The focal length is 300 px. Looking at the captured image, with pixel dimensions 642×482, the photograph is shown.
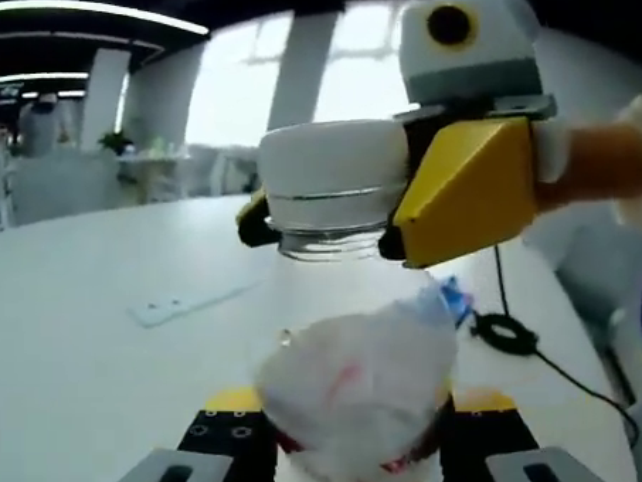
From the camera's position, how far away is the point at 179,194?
245.1 centimetres

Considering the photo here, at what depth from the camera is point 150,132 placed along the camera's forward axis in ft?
14.217

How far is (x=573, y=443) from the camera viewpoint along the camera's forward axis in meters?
0.174

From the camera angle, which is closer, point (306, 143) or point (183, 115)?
point (306, 143)

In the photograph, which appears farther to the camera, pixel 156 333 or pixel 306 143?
pixel 156 333

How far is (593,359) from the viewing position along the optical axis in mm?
324

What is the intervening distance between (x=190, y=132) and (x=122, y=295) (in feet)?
13.802

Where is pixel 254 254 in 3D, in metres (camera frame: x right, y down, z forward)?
(-0.129, 0.025, 0.573)

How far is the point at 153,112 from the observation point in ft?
13.886

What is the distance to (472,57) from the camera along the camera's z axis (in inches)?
4.46

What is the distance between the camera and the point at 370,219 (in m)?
0.068

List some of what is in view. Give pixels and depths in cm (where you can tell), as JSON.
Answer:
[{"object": "white cap", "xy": [333, 170], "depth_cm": 6.5}, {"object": "white tabletop", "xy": [64, 362]}, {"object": "clear plastic bottle", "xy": [355, 404]}]

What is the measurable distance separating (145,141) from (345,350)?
5639mm

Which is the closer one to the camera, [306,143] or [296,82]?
[306,143]

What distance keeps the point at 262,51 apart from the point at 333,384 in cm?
383.1

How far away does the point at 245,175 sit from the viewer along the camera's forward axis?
114.21 inches

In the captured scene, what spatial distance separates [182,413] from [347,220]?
233 millimetres

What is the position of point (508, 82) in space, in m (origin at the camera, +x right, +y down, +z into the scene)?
(0.089, -0.080, 0.113)
